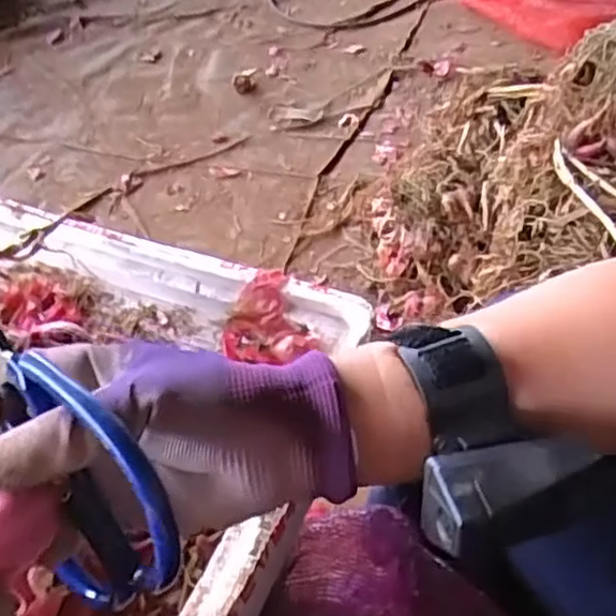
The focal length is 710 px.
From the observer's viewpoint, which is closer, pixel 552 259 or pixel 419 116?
pixel 552 259

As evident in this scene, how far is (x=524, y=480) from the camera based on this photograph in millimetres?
263

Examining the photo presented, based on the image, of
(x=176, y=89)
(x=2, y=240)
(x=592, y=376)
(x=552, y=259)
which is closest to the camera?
(x=592, y=376)

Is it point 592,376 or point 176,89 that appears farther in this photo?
point 176,89

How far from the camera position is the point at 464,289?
0.93 metres

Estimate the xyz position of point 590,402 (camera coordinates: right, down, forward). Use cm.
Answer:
(11.8, 3.9, 29.7)

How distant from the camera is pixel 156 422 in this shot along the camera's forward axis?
25.9 cm

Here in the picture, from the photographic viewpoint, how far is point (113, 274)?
53.1 cm

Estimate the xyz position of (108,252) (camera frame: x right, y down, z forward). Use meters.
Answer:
(-0.147, -0.042, 0.531)

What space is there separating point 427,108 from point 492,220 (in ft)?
1.39

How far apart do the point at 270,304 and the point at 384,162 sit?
769 millimetres

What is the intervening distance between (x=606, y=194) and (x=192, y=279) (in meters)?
0.55

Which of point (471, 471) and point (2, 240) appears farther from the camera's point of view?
point (2, 240)

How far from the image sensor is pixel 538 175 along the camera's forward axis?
2.941 feet

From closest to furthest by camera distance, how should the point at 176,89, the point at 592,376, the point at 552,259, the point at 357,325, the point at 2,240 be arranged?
the point at 592,376 < the point at 357,325 < the point at 2,240 < the point at 552,259 < the point at 176,89

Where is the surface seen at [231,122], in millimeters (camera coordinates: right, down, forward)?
(-136, -333, 1272)

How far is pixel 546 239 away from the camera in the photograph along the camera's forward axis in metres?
0.83

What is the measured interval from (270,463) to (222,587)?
11.5 centimetres

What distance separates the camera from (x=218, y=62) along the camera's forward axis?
4.605ft

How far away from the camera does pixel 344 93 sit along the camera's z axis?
1.34 meters

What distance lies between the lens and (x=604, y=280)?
1.055 feet

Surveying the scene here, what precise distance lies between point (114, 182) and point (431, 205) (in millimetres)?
546

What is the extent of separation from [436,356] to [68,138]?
1.17m
